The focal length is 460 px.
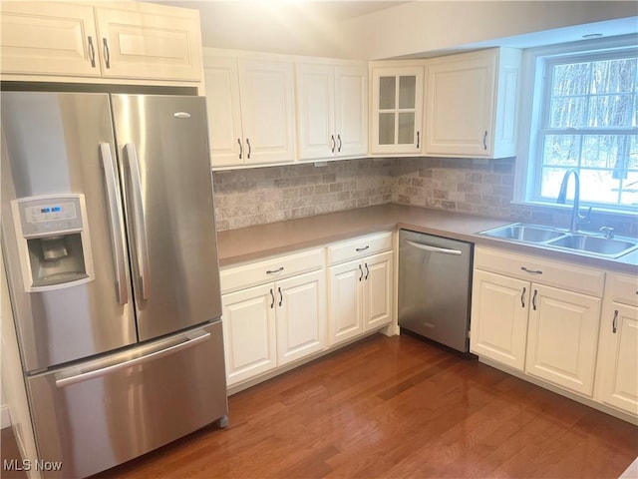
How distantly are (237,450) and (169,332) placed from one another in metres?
0.69

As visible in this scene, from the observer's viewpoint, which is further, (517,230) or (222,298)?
(517,230)

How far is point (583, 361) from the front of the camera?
2.47 metres

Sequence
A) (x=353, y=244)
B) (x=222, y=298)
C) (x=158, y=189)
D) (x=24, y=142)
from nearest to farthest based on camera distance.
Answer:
1. (x=24, y=142)
2. (x=158, y=189)
3. (x=222, y=298)
4. (x=353, y=244)

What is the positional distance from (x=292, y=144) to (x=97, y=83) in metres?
1.30

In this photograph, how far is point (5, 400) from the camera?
8.32ft

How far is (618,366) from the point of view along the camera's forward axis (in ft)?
7.64

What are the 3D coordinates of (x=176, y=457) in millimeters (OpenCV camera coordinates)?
(-701, 1076, 2260)

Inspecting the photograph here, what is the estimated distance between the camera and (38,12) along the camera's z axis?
69.3 inches

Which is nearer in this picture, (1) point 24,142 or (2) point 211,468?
(1) point 24,142

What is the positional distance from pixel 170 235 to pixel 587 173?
2.61 metres

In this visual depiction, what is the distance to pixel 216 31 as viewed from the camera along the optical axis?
2918 millimetres

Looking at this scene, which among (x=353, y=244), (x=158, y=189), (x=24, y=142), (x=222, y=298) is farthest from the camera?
(x=353, y=244)

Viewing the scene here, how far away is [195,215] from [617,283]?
6.87 feet

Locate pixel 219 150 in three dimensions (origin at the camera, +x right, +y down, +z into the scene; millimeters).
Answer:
(-577, -519, 2664)

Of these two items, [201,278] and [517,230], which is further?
[517,230]

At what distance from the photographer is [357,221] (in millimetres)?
3303

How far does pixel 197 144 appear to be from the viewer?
210cm

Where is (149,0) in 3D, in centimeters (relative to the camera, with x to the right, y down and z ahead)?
(-98, -138, 264)

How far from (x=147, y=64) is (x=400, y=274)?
215cm

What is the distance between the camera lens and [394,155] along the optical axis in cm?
344

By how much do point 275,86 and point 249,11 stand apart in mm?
601

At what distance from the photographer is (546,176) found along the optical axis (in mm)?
3176
